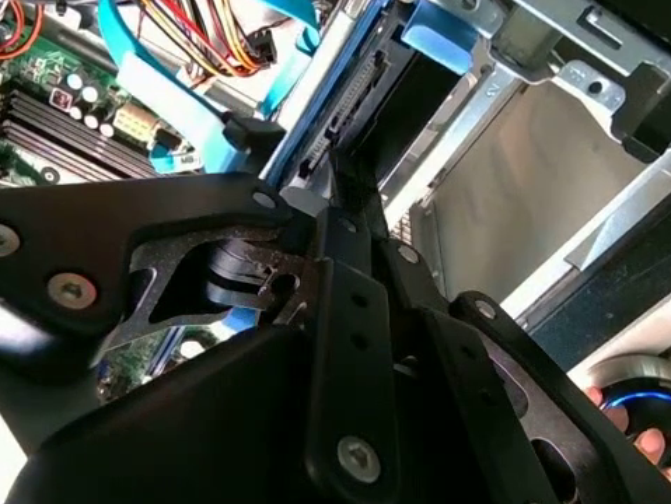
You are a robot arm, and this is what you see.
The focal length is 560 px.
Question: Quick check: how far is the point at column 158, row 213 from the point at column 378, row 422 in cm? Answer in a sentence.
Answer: Measured point to point, the point at column 158, row 213 and the point at column 378, row 422 are 5.0 centimetres apart.

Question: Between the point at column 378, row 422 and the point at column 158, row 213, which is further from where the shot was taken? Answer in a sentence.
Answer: Between the point at column 158, row 213 and the point at column 378, row 422, the more distant from the lens is the point at column 158, row 213.

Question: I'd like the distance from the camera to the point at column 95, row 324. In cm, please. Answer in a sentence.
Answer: The point at column 95, row 324 lies at roughly 7.0 centimetres from the camera.

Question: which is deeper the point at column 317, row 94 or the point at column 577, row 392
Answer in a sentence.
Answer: In this photo, of the point at column 317, row 94 and the point at column 577, row 392, the more distant one is the point at column 317, row 94.

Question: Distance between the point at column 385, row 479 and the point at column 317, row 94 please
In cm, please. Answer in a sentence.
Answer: Going straight from the point at column 385, row 479 to the point at column 317, row 94 covers 10.5 centimetres.

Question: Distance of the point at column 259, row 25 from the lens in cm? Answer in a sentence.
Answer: The estimated depth of the point at column 259, row 25 from the camera is 26.7 centimetres.

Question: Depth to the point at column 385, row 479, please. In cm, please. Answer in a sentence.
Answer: In this image, the depth of the point at column 385, row 479 is roughly 6.5 centimetres.

